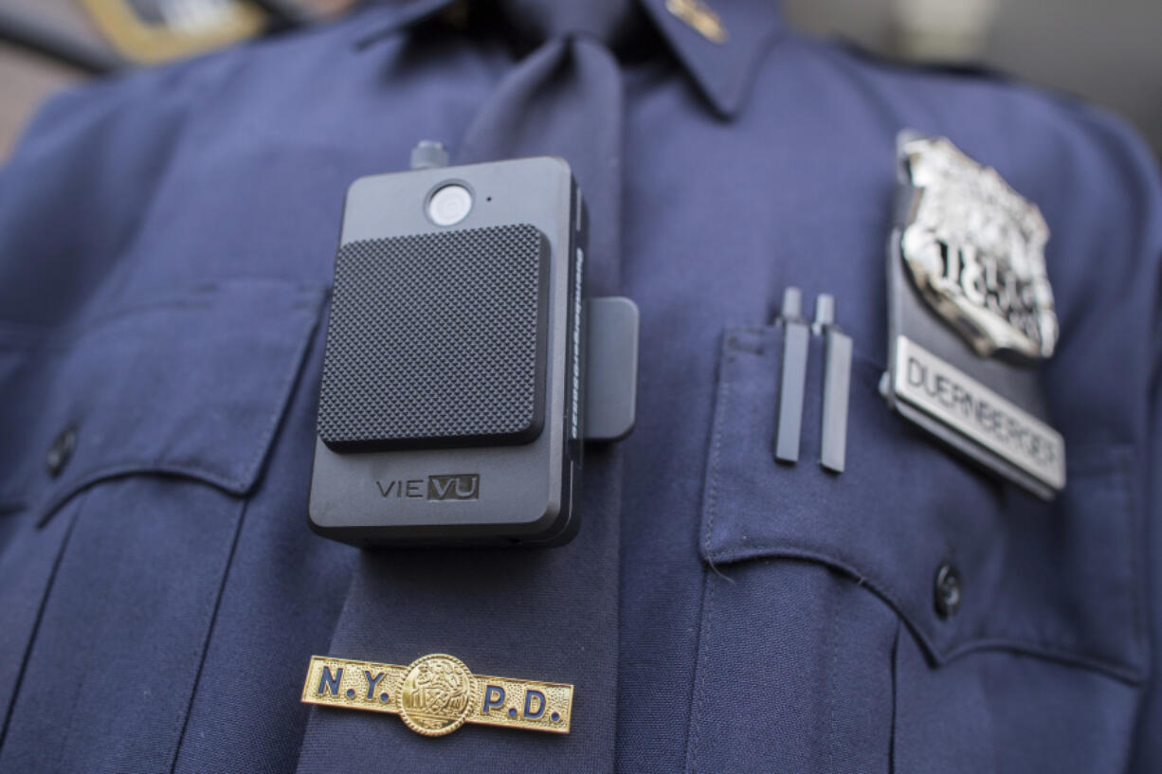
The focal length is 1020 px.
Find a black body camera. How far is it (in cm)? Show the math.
Location: (459, 359)
Endpoints: (431, 541), (490, 164)
Size in pixels = sqrt((490 - 431)**2 + (541 - 164)**2) = 382 px
True size ~ 8.2 cm
Distance = focal length * true size / size in pixels = 1020 * 8.2 / 382 = 21.9 cm
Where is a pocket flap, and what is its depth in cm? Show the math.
Location: (927, 519)
Endpoints: (715, 432), (1140, 610)
Size in pixels = sqrt((1140 - 715)**2 + (610 - 432)**2) = 461 px
True size ~ 12.0 cm
Distance = focal length * true size / size in pixels = 1020 * 12.0 / 461 = 26.6 cm
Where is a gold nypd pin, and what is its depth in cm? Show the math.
Location: (440, 695)
Endpoints: (307, 679), (571, 709)
Size in pixels = sqrt((571 - 307)**2 + (709 - 679)**2) = 266 px
True size ~ 5.8 cm
Distance = focal length * true size / size in pixels = 1020 * 5.8 / 266 = 22.2 cm
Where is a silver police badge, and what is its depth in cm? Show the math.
Location: (976, 252)
Endpoints: (914, 136), (1032, 359)
Size in pixels = sqrt((1032 - 914)**2 + (359 - 136)**2) = 252 px
True size ~ 7.1 cm
Distance = focal length * true size / size in pixels = 1020 * 7.1 / 252 = 28.7 cm
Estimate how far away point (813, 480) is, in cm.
25.0
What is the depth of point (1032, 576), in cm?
30.5
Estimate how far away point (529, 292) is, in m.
0.220
